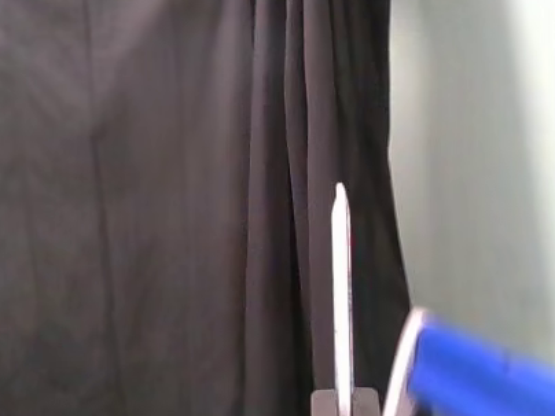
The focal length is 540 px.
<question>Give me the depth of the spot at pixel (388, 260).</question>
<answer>1.040 metres</answer>
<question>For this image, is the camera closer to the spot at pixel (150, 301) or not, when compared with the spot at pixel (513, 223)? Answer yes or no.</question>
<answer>no</answer>
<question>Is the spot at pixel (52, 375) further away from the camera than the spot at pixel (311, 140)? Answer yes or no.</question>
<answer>yes</answer>
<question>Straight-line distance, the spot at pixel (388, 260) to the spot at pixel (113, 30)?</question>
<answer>0.792 metres</answer>
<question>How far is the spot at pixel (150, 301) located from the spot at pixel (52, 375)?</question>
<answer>0.281 metres</answer>
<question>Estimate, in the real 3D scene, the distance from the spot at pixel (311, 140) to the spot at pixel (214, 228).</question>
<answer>0.348 metres</answer>
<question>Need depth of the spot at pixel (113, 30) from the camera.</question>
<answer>1.238 metres</answer>
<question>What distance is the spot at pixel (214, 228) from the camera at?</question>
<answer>1.177 metres</answer>
